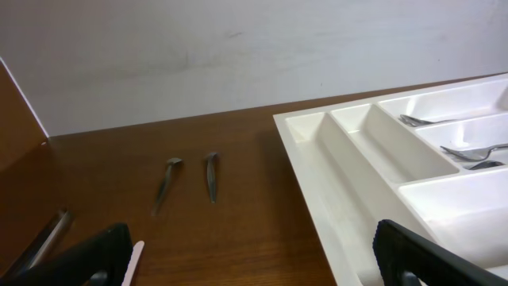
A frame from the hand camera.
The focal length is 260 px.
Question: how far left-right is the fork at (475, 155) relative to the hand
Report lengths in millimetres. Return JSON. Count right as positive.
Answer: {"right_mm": 309}

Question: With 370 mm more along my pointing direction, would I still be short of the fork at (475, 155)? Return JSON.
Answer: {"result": false}

